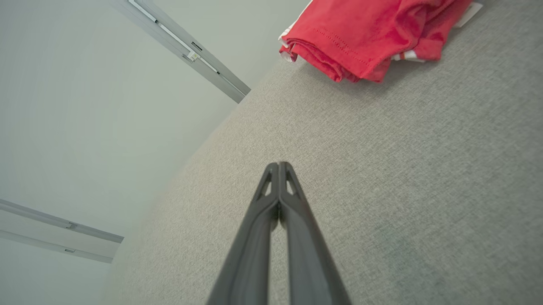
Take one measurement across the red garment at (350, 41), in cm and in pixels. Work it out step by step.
True size ≈ 14.5 cm
Opposite edges: (285, 41), (446, 41)
Size in pixels = 446 − 285 = 161 px
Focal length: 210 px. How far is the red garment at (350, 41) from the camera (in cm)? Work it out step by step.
Distance = focal length × true size / size in pixels = 210 × 14.5 / 161 = 18.9 cm
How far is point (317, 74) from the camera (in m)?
0.27
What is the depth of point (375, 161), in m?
0.16
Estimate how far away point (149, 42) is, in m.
0.57
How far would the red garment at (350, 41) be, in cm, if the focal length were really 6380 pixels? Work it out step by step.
Distance = focal length × true size / size in pixels = 6380 × 14.5 / 161 = 574.6 cm
